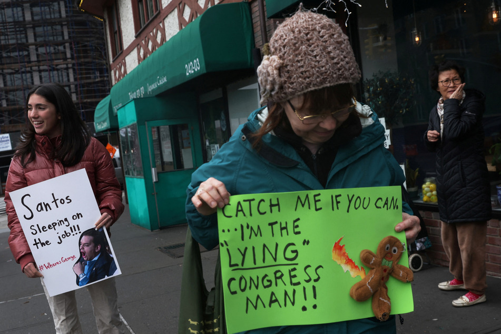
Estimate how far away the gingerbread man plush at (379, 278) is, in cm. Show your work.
Endpoints: (397, 238), (357, 301)
Physical size ~ 25.7 cm
Size in pixels = sqrt((397 - 357)**2 + (301 - 238)**2) = 75 px
Focal length ~ 470 px
Distance from the camera = focal length * physical size / size in pixels = 470 * 25.7 / 75 = 161.1 cm
